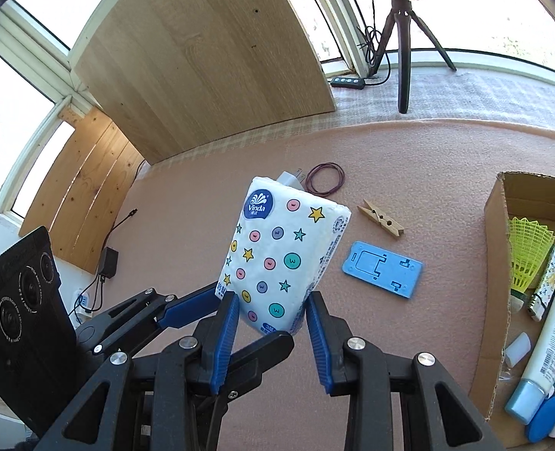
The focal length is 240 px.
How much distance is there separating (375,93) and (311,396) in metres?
0.45

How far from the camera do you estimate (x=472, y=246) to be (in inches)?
7.05

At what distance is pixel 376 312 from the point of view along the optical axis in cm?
20.2

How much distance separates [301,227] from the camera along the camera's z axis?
106 millimetres

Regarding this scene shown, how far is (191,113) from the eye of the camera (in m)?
0.45

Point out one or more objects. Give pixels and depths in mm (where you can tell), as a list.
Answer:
- blue plastic plate (381,268): 215 mm
- yellow shuttlecock (528,247)
- brown elastic ring (339,178)
- open cardboard box (497,277)
- wooden clothespin (383,223): 228 mm
- white Vinda tissue pack (274,254): 111 mm

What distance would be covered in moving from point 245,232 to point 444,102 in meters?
0.38

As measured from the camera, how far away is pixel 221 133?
0.48m

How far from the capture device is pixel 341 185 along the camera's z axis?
11.27 inches

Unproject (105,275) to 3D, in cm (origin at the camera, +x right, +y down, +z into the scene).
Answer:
(-41.8, 11.6, 45.7)

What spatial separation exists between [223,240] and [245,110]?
25.2 cm

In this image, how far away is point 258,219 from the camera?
11.9 centimetres

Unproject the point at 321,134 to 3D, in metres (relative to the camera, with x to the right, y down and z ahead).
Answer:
(0.068, -0.142, 0.347)

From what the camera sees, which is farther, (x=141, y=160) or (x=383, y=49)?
(x=141, y=160)

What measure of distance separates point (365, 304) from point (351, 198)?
0.409ft

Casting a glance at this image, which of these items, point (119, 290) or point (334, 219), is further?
point (119, 290)

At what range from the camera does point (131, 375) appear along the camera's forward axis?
57mm

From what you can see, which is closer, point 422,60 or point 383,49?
point 383,49
